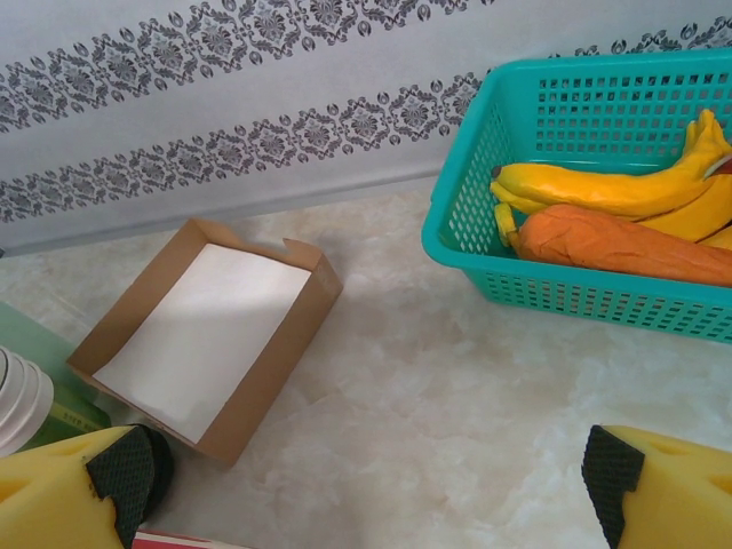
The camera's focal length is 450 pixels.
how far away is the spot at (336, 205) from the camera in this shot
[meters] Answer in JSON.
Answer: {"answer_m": 0.561}
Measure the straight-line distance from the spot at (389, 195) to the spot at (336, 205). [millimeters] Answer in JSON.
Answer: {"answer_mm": 67}
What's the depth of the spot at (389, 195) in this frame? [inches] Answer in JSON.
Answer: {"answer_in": 21.5}
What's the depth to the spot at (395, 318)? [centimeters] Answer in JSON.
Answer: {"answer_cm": 44.0}
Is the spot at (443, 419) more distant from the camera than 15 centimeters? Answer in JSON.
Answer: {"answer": true}
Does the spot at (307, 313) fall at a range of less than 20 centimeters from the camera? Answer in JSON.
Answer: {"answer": false}
